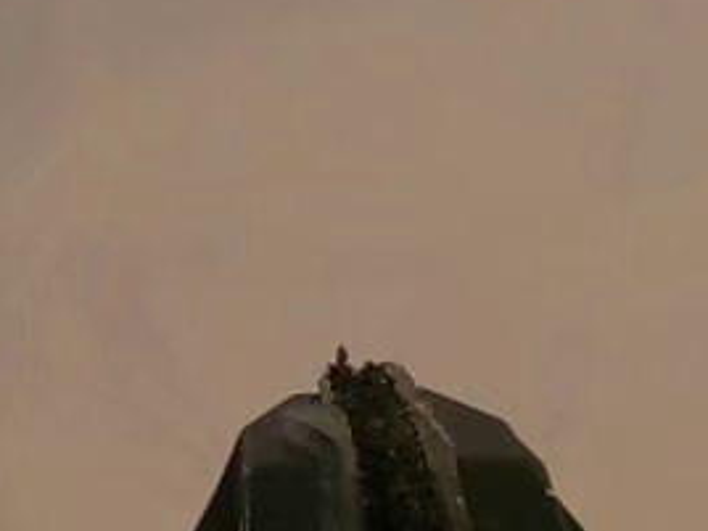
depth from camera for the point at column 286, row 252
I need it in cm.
Around 52 cm.
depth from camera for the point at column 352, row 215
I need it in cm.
Around 54 cm.
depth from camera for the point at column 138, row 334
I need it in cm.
Around 49 cm.
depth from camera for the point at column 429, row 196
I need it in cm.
Around 55 cm.
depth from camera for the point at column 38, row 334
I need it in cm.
Around 49 cm.
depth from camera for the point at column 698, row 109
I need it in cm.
Around 59 cm.
